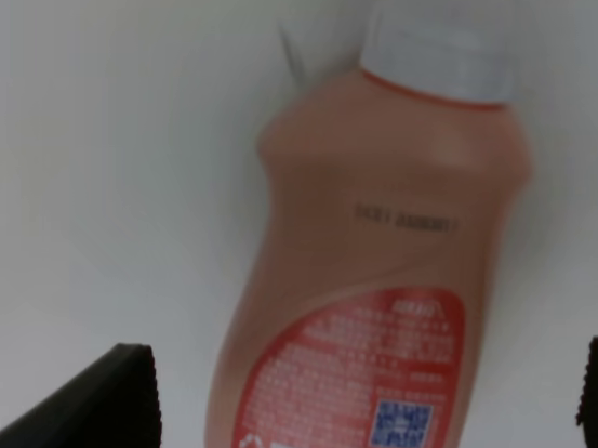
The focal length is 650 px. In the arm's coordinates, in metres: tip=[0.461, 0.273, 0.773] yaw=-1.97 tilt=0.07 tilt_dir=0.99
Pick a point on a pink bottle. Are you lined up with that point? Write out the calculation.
Pink bottle: at (397, 166)
Where the gripper would land: (369, 354)
Error right in the image ≈ 0.005 m
Error up in the image ≈ 0.037 m
Image right, in the arm's axes = (cos(yaw), sin(yaw)) = (cos(-1.97), sin(-1.97)) = (-0.389, -0.921)
Image up, in the arm's axes = (-sin(yaw), cos(yaw)) = (0.921, -0.389)
Move = error right × image right + error up × image up = 0.005 × (-0.389, -0.921) + 0.037 × (0.921, -0.389) = (0.032, -0.019) m
Target = tip + move = (0.461, 0.273) + (0.032, -0.019) = (0.493, 0.254) m
Length of the move = √(0.032² + (-0.019)²) = 0.037 m
Lined up (within 0.02 m)? 0.037 ≥ 0.02, so no
